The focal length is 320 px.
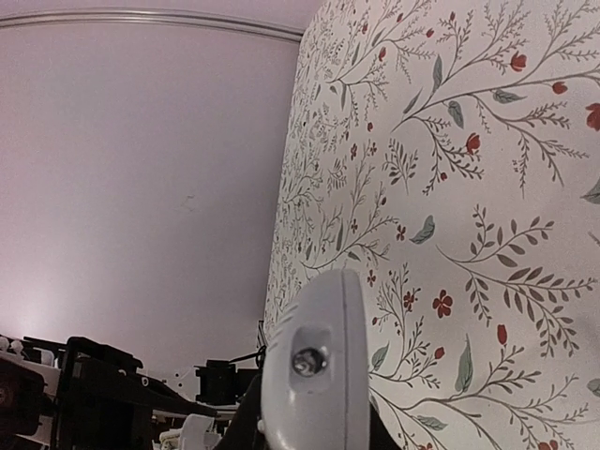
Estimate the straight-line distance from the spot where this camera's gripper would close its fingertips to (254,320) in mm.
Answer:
728

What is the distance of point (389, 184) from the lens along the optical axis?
248mm

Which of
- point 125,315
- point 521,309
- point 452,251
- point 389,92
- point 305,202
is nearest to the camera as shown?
point 521,309

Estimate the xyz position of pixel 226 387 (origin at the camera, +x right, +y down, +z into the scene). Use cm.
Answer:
(-13.8, 30.1, 52.6)

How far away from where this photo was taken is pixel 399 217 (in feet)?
0.750

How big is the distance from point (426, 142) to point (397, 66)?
91 millimetres

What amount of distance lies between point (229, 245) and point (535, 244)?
2.272ft

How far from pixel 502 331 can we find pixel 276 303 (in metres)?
0.531

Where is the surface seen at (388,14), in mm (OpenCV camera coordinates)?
(85, -205, 259)

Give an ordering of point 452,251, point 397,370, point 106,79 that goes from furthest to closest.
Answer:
point 106,79, point 397,370, point 452,251

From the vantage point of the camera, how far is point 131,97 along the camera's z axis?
64.9 centimetres

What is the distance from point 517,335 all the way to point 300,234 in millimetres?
390

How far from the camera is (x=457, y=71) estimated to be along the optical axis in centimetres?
17.0

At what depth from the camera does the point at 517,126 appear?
126mm

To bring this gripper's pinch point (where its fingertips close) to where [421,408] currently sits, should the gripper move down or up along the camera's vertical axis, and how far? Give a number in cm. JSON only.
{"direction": "down", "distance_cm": 6.4}

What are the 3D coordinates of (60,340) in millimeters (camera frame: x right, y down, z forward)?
(-654, 317, 657)

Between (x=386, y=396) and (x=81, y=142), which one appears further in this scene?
(x=81, y=142)

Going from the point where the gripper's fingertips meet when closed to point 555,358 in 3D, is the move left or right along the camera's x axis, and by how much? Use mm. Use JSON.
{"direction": "right", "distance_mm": 101}

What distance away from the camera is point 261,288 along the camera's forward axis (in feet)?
2.554

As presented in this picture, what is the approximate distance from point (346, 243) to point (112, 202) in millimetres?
606

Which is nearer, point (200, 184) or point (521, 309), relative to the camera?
point (521, 309)

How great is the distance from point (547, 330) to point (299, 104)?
1.921 feet

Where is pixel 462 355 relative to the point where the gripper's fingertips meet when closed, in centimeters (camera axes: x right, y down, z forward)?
(8.5, 1.8, 5.4)

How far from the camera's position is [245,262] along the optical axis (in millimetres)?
762

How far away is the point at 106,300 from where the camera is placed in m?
0.687

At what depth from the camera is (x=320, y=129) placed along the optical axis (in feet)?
1.468
